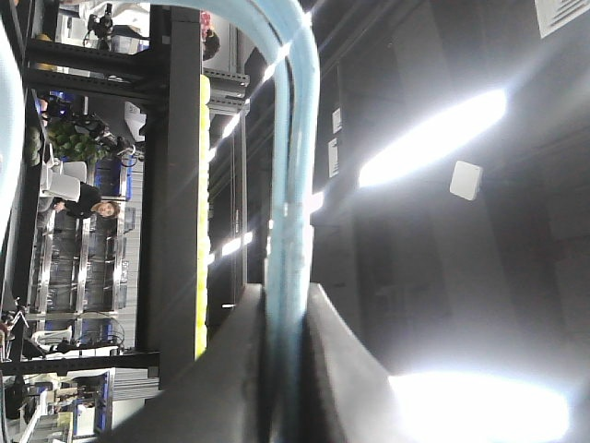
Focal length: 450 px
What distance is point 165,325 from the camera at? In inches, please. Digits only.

52

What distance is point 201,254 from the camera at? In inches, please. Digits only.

54

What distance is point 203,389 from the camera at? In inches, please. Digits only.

3

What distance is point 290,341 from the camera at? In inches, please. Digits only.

4

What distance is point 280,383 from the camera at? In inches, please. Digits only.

4

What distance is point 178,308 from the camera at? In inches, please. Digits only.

53

